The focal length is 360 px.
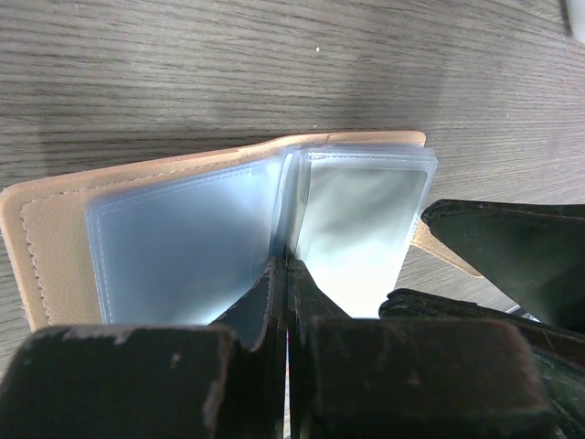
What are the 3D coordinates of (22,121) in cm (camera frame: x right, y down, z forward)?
(-6.3, -2.3, 8.2)

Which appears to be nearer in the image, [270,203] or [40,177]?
[40,177]

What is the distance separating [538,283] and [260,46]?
0.444 feet

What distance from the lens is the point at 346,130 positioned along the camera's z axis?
140 millimetres

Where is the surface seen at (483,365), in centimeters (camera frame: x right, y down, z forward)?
(1.7, 1.3, 3.1)

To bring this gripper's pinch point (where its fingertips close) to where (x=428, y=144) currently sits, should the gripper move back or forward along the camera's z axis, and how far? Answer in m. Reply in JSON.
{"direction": "forward", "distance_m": 0.024}

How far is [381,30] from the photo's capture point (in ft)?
0.412

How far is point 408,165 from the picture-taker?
0.442 feet

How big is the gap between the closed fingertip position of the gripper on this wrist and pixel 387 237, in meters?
0.045

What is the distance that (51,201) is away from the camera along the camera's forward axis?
0.090 m

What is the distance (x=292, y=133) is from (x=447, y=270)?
19.4cm

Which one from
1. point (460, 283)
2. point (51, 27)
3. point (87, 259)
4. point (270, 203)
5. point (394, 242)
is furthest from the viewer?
point (460, 283)

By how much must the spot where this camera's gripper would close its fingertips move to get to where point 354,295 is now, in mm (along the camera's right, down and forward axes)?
(32, 17, 20)

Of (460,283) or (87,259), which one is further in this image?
(460,283)

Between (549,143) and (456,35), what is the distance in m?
0.159

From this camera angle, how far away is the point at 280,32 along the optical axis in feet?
0.347

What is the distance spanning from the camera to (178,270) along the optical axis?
0.115m

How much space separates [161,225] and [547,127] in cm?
25.8

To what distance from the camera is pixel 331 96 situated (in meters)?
0.128

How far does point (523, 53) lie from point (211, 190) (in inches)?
6.91

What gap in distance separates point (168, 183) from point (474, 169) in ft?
0.595

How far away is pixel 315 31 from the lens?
0.112 metres

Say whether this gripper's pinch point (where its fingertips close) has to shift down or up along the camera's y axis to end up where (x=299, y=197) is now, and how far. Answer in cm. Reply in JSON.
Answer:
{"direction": "up", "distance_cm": 2.7}

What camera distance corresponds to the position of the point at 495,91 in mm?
183

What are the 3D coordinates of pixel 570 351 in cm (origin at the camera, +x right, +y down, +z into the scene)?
(6.6, 3.1, 8.5)

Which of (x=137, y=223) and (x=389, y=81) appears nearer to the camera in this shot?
(x=137, y=223)

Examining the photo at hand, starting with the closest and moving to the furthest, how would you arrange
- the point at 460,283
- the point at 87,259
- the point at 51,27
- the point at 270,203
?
the point at 51,27 → the point at 87,259 → the point at 270,203 → the point at 460,283
